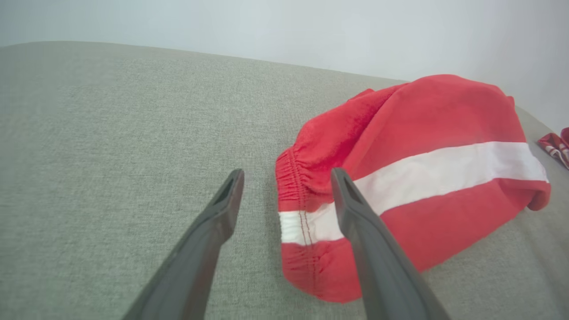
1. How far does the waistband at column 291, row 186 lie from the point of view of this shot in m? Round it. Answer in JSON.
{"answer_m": 0.13}
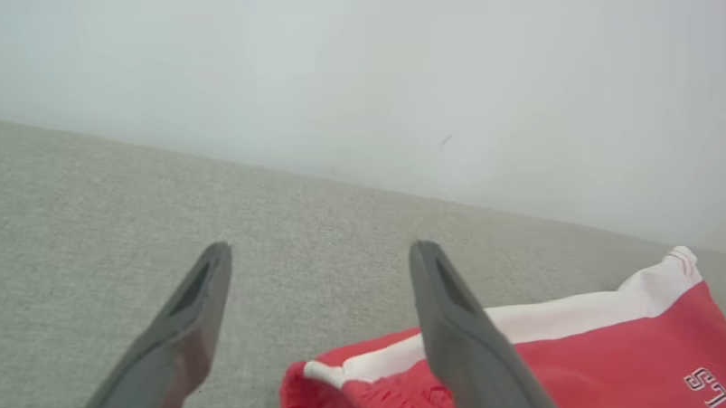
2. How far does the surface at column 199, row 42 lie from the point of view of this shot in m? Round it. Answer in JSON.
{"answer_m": 0.44}
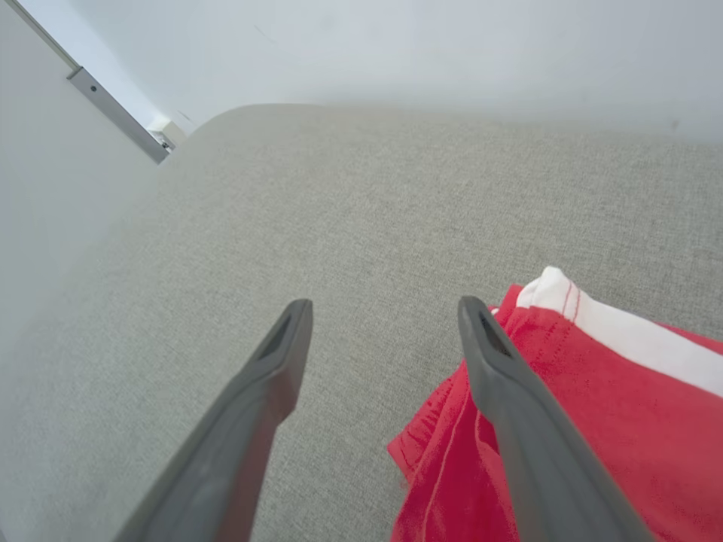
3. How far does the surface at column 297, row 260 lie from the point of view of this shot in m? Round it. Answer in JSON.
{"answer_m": 0.29}
